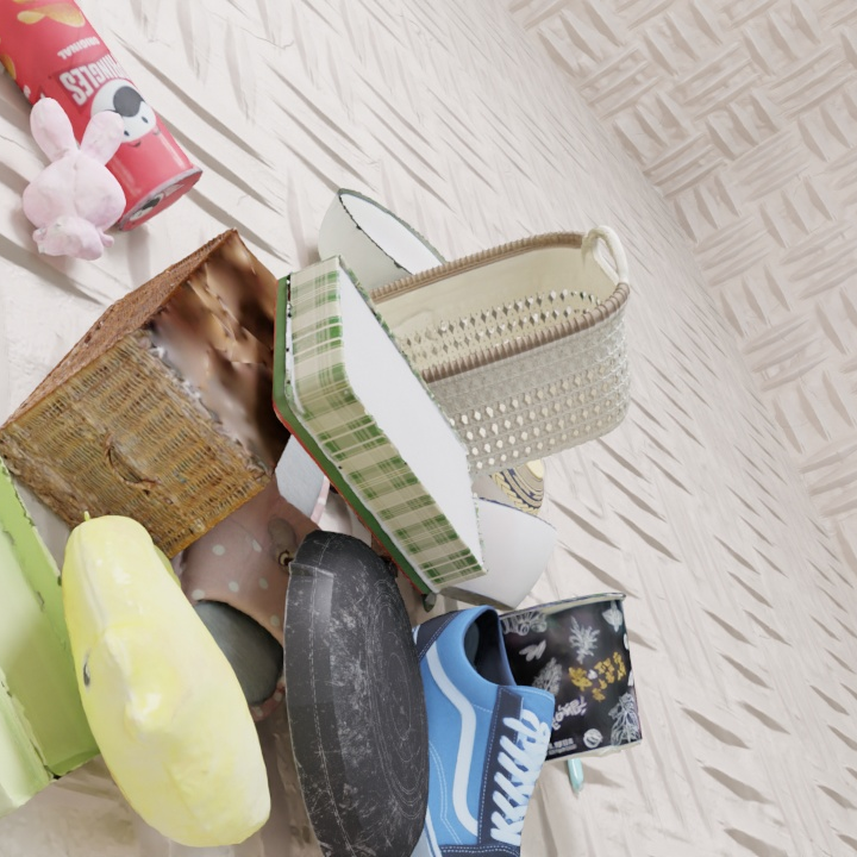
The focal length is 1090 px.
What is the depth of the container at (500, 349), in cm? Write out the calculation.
Endpoints: (395, 340), (627, 255)
Actual span ~ 20.0 cm
Span in the image = sqrt((627 - 395)**2 + (340 - 255)**2) = 247 px
Depth = focal length * actual span / span in the image = 1090 * 20.0 / 247 = 88.3 cm
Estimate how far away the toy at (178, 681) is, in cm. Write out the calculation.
Endpoints: (84, 520), (229, 845)
Actual span ~ 16.5 cm
Span in the image = sqrt((229 - 84)**2 + (845 - 520)**2) = 356 px
Depth = focal length * actual span / span in the image = 1090 * 16.5 / 356 = 50.5 cm
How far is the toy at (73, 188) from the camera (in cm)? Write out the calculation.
Endpoints: (57, 102), (43, 254)
Actual span ~ 9.8 cm
Span in the image = sqrt((57 - 43)**2 + (254 - 102)**2) = 153 px
Depth = focal length * actual span / span in the image = 1090 * 9.8 / 153 = 69.8 cm
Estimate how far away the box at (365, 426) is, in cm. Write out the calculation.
Endpoints: (279, 280), (476, 578)
Actual span ~ 21.5 cm
Span in the image = sqrt((476 - 279)**2 + (578 - 280)**2) = 357 px
Depth = focal length * actual span / span in the image = 1090 * 21.5 / 357 = 65.6 cm
